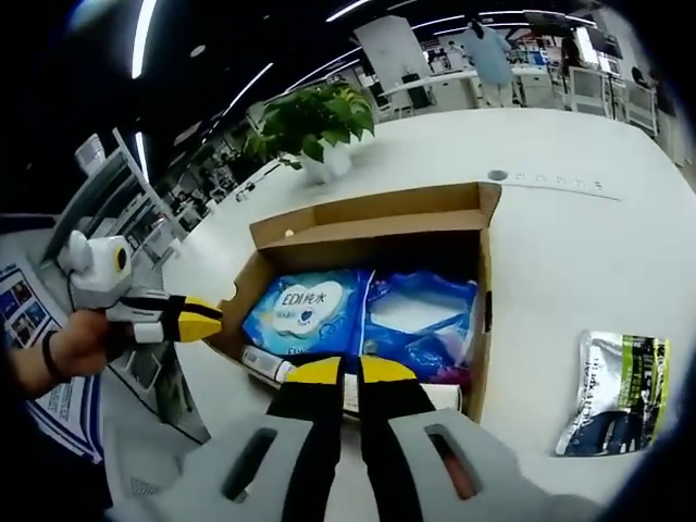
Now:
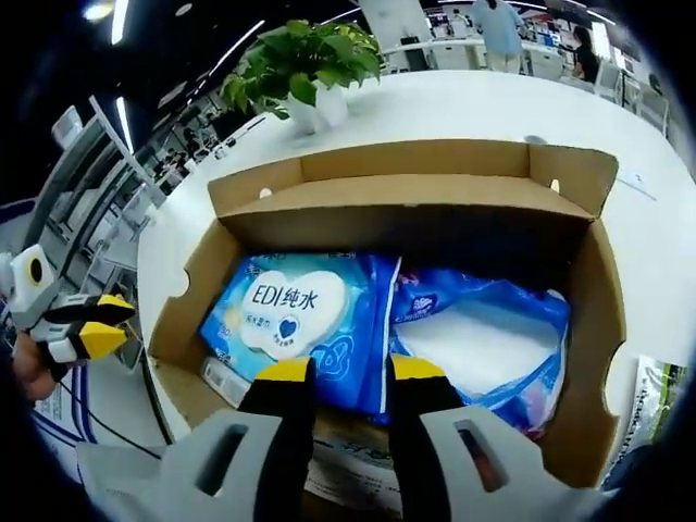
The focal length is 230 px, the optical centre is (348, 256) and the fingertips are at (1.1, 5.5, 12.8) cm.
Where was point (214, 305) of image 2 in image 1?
[253, 309]
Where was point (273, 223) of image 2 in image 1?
[296, 252]
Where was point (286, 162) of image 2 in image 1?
[304, 210]
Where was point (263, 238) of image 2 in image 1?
[289, 263]
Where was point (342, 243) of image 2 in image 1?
[341, 262]
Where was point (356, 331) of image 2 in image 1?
[348, 312]
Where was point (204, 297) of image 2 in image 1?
[247, 303]
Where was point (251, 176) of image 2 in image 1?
[279, 221]
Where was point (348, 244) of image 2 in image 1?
[345, 262]
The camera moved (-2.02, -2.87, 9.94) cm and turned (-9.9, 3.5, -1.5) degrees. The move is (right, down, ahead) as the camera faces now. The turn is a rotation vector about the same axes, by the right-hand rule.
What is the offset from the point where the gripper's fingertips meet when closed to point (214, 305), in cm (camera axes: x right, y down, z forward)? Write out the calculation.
Same point in image 1: (253, 309)
Lens distortion: large, but it has little effect on this depth
Without the rotation = (253, 309) rotated by (9.9, -3.5, 1.5) degrees = (238, 267)
Parallax in y = 267 - 305 = -38 px
Pixels from centre = 267 - 256 = 11 px
Depth = (focal length · move down - pixels from centre · move ahead) / parallax = (230 · (-2.87) - 11 · 9.94) / (-38) = (-660.1 - 109.34) / (-38) = -769.44 / (-38) = 20.2 cm
Right of the camera ≈ -13.7 cm
Down from the camera ≈ 4.9 cm
Offset = (right, down, depth) - fingertips = (-13.7, 4.9, 20.2) - (1.1, 5.5, 12.8) = (-14.8, -0.6, 7.4) cm
Between the fingers? no
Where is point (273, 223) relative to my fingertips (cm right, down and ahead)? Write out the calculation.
Same point in image 1: (296, 252)
Lens distortion: too large to triangulate
Depth by eye ≈ 17.0 cm
Right of the camera ≈ -5.8 cm
Down from the camera ≈ -2.6 cm
Offset = (right, down, depth) - fingertips = (-5.8, -2.6, 17.0) - (1.1, 5.5, 12.8) = (-6.9, -8.1, 4.2) cm
Between the fingers? no
